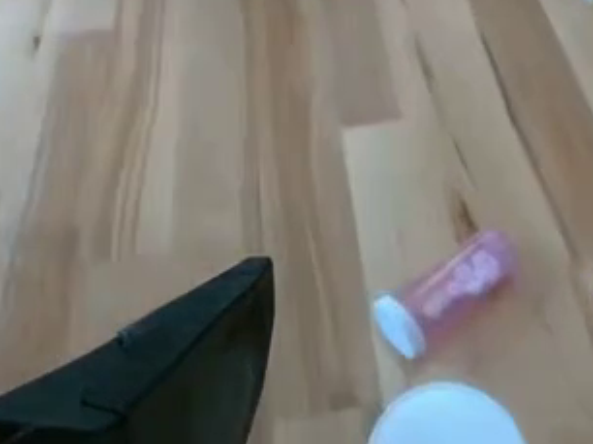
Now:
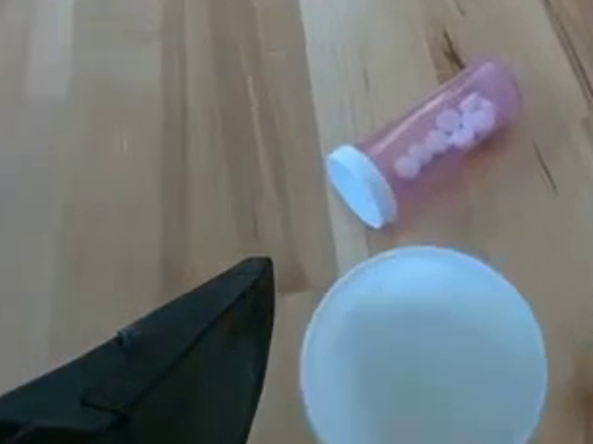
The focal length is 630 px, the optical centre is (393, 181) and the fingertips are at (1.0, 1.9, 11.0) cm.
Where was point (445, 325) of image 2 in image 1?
[463, 443]
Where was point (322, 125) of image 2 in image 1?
[368, 277]
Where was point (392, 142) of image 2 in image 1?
[422, 291]
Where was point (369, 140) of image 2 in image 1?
[405, 290]
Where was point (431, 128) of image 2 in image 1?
[450, 279]
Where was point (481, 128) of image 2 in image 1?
[489, 279]
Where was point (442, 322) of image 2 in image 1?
[461, 441]
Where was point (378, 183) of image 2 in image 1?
[411, 324]
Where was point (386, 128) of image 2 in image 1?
[417, 281]
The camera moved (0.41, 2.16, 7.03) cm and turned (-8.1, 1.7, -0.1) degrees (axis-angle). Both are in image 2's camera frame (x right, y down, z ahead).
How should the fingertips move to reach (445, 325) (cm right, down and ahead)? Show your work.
Same point in image 1: (463, 443)
Lens distortion: small, but the point shifts too little to triangulate reliably
Depth ≈ 11.9 cm
Right of the camera = (x − centre x) × depth / focal length = (445 − 393) × 11.9 / 630 = 1.0 cm
Down from the camera = (y − centre y) × depth / focal length = (325 − 181) × 11.9 / 630 = 2.7 cm
From the fingertips = (right, down, depth) − fingertips = (1.0, 2.7, 11.9) − (1.0, 1.9, 11.0) = (0.0, 0.8, 0.9) cm
Would closing now pinch that exact spot? maybe
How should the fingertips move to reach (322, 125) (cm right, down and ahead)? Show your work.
Same point in image 1: (368, 277)
Lens distortion: small
Without the rotation = (368, 277) rotated by (8.1, -1.7, 0.1) degrees = (350, 187)
Parallax in y = 187 − 125 = 62 px
Pixels from centre = 187 − 181 = 6 px
Depth = (focal length × move down − pixels from centre × move ahead) / parallax = (630 × 2.16 − 6 × 7.03) / 62 = (1360.8 − 42.18) / 62 = 1318.62 / 62 = 21.3 cm
Right of the camera = (x − centre x) × depth / focal length = (322 − 393) × 21.3 / 630 = -2.4 cm
Down from the camera = (y − centre y) × depth / focal length = (125 − 181) × 21.3 / 630 = -1.9 cm
From the fingertips = (right, down, depth) − fingertips = (-2.4, -1.9, 21.3) − (1.0, 1.9, 11.0) = (-3.4, -3.8, 10.3) cm
Would closing now pinch that exact spot? no
